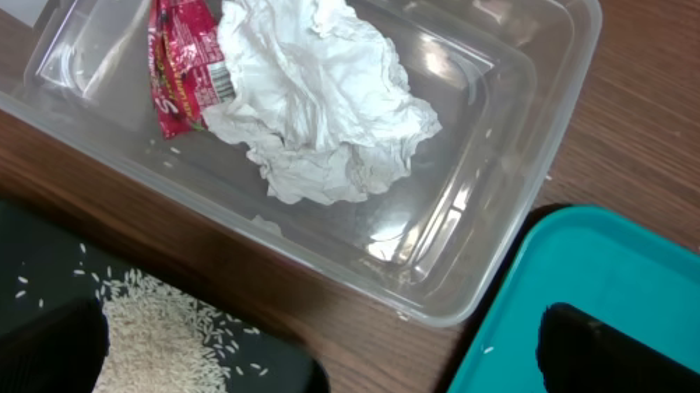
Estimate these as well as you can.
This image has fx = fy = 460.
The distance from the fingertips to the red wrapper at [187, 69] is twenty-four centimetres.
Along the gripper's pointing direction, the white tissue lies ahead of the fingertips by twenty centimetres.
